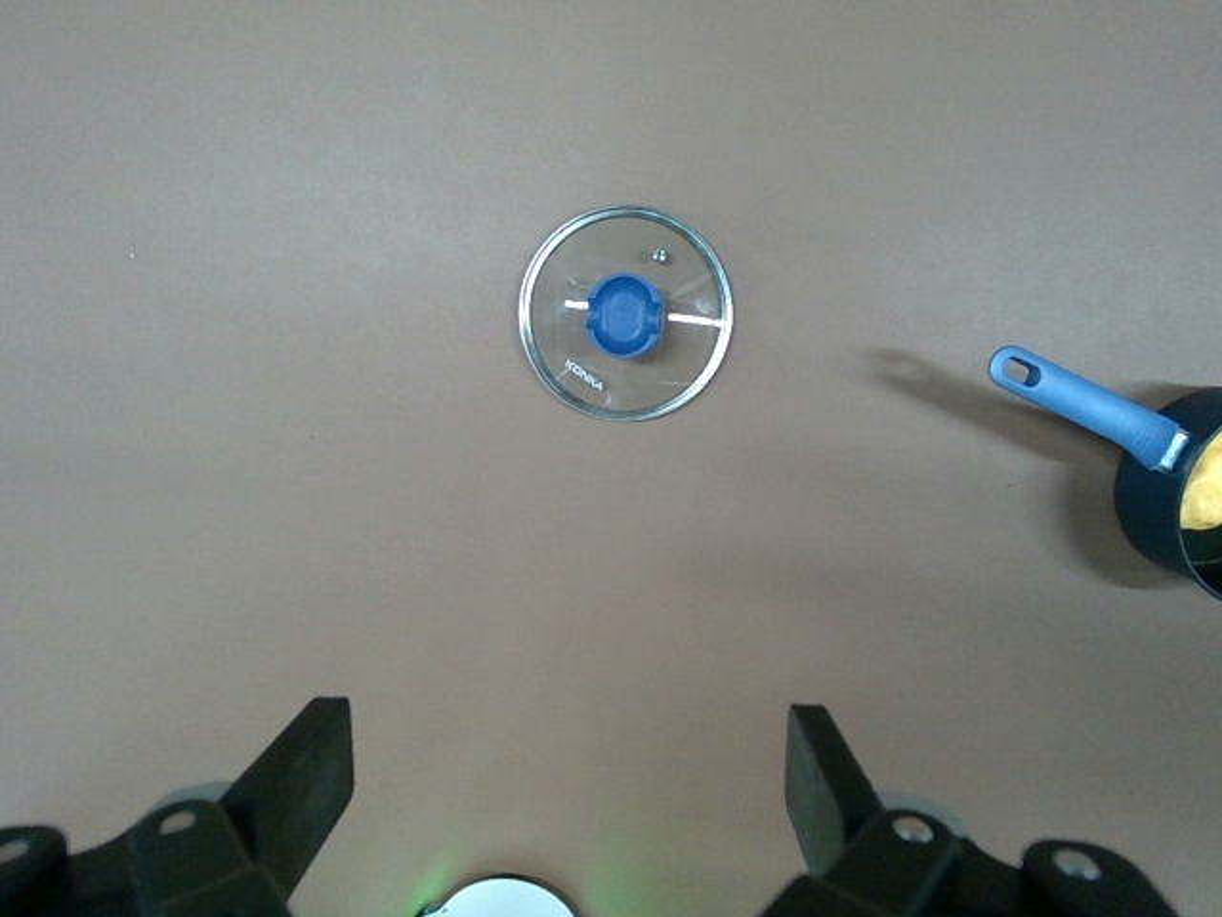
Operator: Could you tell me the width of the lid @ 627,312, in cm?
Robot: 17.2 cm.
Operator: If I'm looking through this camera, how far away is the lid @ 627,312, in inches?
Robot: 21.5 in.
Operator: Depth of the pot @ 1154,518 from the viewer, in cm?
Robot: 56.6 cm.
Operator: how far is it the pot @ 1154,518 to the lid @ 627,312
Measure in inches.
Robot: 17.2 in.
